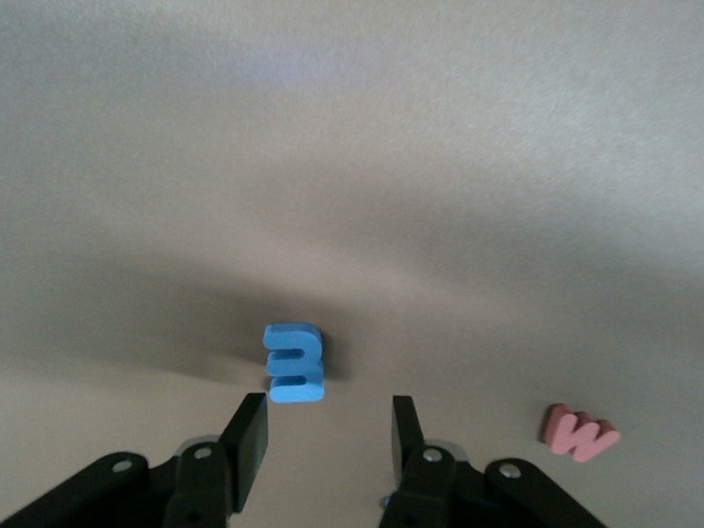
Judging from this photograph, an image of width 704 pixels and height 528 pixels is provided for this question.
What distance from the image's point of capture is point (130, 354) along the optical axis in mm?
184

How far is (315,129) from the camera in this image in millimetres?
153

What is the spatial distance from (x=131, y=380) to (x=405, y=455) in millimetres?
132

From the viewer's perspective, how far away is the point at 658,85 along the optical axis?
0.510ft

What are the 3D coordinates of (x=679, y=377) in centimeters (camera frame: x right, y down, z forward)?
(16.1, 5.4, 21.0)

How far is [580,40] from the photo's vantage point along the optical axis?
0.485ft

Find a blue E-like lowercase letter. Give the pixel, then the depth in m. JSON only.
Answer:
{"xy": [294, 361], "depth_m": 0.182}

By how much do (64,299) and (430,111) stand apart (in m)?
0.163

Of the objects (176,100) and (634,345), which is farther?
(634,345)

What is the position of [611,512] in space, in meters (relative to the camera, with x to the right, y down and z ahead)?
(0.148, 0.141, 0.245)

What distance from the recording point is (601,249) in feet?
0.589

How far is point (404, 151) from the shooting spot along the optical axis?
15.9cm

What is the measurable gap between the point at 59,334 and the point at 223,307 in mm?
71

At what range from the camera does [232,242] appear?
16.8cm

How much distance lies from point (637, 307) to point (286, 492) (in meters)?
0.194

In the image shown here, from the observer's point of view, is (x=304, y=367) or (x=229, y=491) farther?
(x=304, y=367)

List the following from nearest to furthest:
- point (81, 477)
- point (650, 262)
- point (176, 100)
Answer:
point (81, 477), point (176, 100), point (650, 262)

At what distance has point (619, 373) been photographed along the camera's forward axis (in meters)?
0.206
